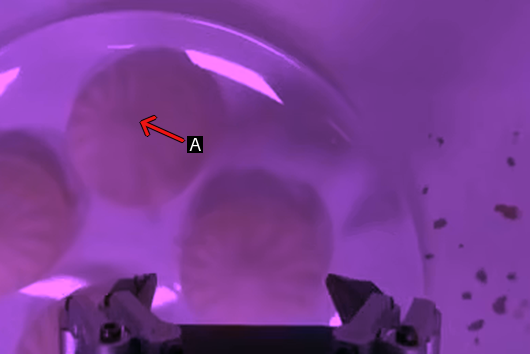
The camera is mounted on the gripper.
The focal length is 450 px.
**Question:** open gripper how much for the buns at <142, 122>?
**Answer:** 75 millimeters

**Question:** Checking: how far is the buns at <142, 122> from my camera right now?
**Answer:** 230 millimeters

